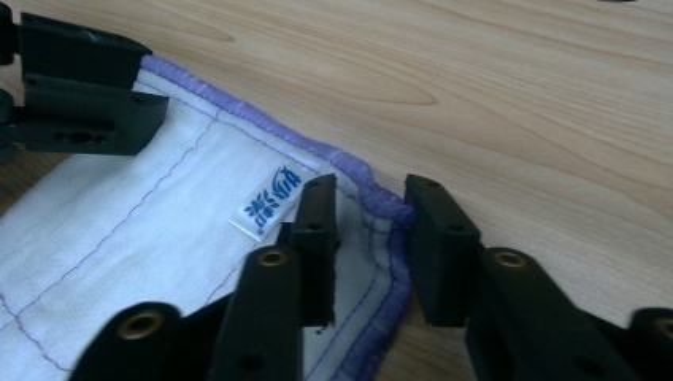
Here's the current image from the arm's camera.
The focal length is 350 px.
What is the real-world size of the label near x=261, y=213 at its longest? 2.5 centimetres.
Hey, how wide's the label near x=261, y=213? 1.1 centimetres.
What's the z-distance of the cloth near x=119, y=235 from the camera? 10.2 centimetres.
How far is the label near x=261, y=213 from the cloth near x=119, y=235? 4.4 centimetres.
